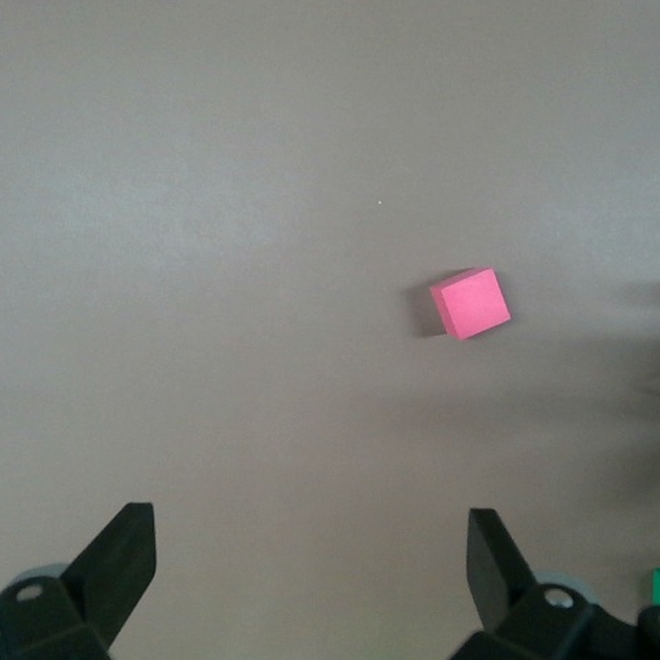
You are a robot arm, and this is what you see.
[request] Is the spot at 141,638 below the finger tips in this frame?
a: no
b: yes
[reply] b
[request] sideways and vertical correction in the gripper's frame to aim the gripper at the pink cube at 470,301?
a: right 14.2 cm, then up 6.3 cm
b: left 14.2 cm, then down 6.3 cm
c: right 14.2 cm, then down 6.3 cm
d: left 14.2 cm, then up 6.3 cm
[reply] a
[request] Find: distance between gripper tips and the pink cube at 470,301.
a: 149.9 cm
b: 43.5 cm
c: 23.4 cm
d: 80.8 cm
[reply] b
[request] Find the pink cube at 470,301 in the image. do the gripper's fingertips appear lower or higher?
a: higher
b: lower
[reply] b
